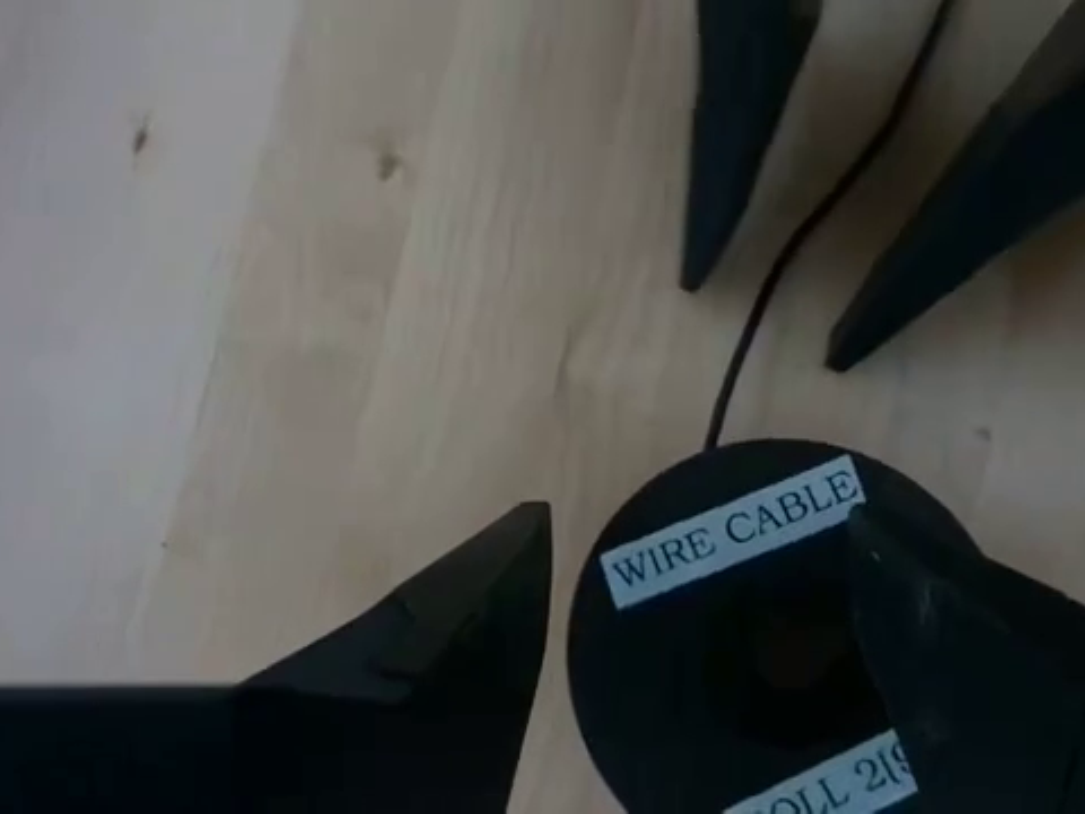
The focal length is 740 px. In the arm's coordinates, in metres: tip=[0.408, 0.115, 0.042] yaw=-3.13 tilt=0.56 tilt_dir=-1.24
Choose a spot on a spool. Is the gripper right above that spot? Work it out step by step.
Spool: pixel (776, 611)
Going straight down, the gripper lands at: (708, 540)
Offset right in the picture ≈ 0.010 m
Offset up in the picture ≈ -0.011 m
Picture right, in the arm's axes = (cos(yaw), sin(yaw)) = (cos(-3.13), sin(-3.13)) = (-1.000, -0.012)
Picture up, in the arm's axes = (-sin(yaw), cos(yaw)) = (0.012, -1.000)
Move = offset right × picture right + offset up × picture up = 0.010 × (-1.000, -0.012) + (-0.011) × (0.012, -1.000) = (-0.010, 0.011) m
New position = tip + move = (0.408, 0.115) + (-0.010, 0.011) = (0.398, 0.126) m
Length of the move = √((-0.010)² + 0.011²) = 0.015 m
Lined up (within 0.02 m)? 0.015 < 0.02, so yes
